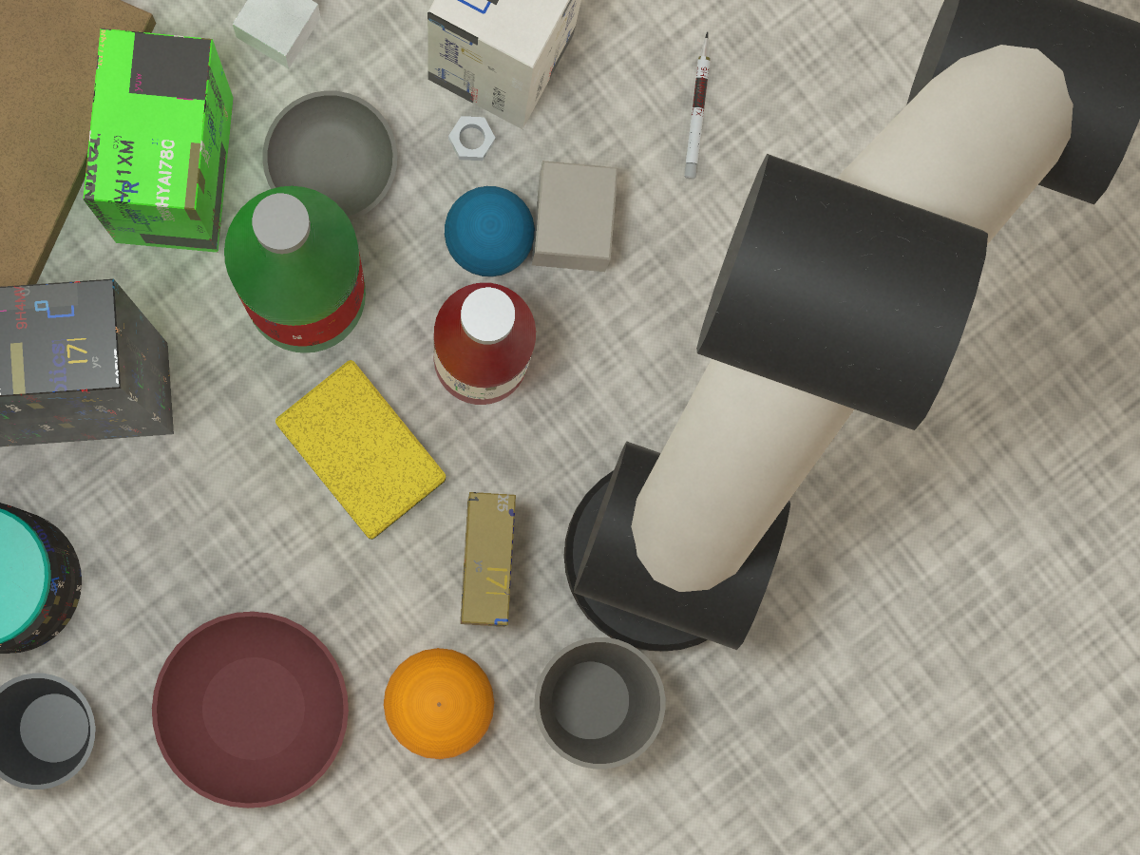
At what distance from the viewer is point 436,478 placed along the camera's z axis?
1.786 meters

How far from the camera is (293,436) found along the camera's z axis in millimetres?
1784

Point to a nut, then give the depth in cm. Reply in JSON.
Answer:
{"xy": [476, 124], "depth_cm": 181.8}

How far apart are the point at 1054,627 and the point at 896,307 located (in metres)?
0.674

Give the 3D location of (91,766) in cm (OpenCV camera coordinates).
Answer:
(-29.8, 21.1, 178.7)

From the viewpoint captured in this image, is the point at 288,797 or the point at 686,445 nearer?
the point at 686,445

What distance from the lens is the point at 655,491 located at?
1.525 meters

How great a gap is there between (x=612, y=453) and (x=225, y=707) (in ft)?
0.952

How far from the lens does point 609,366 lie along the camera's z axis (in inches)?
71.75

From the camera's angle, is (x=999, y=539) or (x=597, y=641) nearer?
(x=597, y=641)

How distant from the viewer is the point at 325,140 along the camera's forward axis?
71.70 inches

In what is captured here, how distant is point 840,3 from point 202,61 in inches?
17.25

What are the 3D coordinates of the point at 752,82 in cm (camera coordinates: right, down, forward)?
(11.7, -22.2, 184.2)

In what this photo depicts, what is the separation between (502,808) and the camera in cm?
179.7

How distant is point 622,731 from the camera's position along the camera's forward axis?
1.779 metres

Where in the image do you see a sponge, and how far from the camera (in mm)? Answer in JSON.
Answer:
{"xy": [360, 449], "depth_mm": 1785}

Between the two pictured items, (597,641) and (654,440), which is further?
(654,440)

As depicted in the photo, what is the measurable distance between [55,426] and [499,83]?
33.5cm

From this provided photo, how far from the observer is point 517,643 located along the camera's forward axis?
5.924 feet
